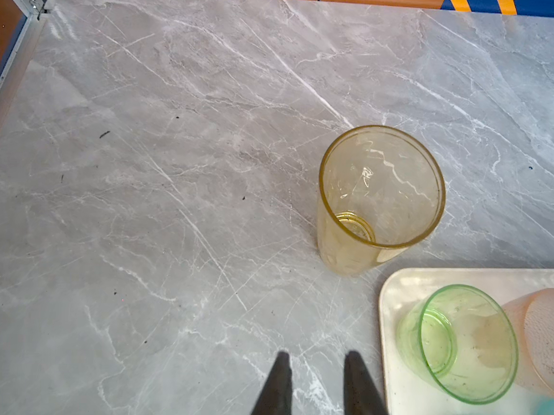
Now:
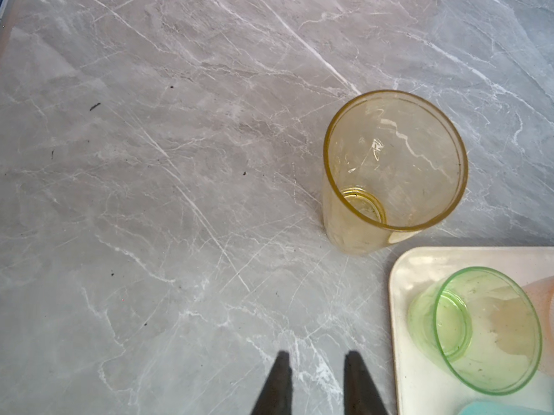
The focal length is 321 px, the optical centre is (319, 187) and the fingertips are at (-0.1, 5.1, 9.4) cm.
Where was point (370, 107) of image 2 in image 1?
[361, 139]
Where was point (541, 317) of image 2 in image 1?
[517, 332]
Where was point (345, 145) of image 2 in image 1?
[338, 173]
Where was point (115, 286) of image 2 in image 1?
[117, 304]
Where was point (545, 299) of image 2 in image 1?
[520, 315]
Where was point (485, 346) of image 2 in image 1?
[469, 361]
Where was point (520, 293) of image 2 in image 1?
[498, 310]
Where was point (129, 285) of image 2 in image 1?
[131, 303]
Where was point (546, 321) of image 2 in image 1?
[522, 335]
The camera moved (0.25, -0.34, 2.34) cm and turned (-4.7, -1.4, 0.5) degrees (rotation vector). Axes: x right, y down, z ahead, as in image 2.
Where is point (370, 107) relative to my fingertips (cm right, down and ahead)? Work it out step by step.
In image 1: (361, 139)
Lens distortion: small
Corrected for the turn = (361, 139) rotated by (4.7, 1.4, -0.5) degrees = (369, 111)
Disparity in y = 111 - 107 = 4 px, too small to triangulate
Depth by eye ~ 19.8 cm
Right of the camera ~ 3.2 cm
Down from the camera ~ -4.6 cm
From the fingertips = (right, down, depth) - fingertips = (3.2, -4.6, 19.8) - (-0.1, 5.1, 9.4) = (3.3, -9.7, 10.4) cm
Is that point where the fingertips would close? no
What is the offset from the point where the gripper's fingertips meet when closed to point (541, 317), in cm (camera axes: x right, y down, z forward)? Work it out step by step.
In image 1: (517, 332)
Lens distortion: small
Corrected for the turn = (517, 332) rotated by (4.7, 1.4, -0.5) degrees = (522, 302)
Disparity in x = 522 - 541 = -19 px
Pixels from centre = 522 - 319 = 203 px
Depth = (focal length * move right - pixels from centre * move ahead) / disparity = (321 * 0.25 - 203 * 2.34) / (-19) = (80.25 - 475.02) / (-19) = -394.77 / (-19) = 20.8 cm
Right of the camera ~ 14.4 cm
Down from the camera ~ 7.9 cm
From the fingertips = (right, down, depth) - fingertips = (14.4, 7.9, 20.8) - (-0.1, 5.1, 9.4) = (14.5, 2.8, 11.4) cm
Is that point where the fingertips would close? no
